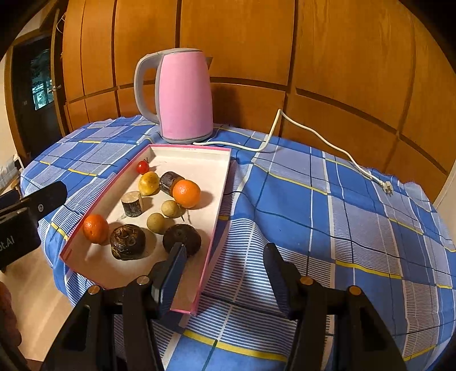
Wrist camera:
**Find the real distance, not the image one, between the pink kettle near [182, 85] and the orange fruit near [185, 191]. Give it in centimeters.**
26.1 centimeters.

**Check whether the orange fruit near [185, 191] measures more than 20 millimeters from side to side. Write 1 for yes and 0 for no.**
1

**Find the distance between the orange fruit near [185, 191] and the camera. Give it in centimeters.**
23.1 centimeters.

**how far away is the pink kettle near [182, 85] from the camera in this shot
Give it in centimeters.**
32.3 centimeters.

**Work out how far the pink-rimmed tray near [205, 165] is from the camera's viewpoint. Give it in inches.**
13.3 inches.

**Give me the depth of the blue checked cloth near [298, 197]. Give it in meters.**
0.295 meters.

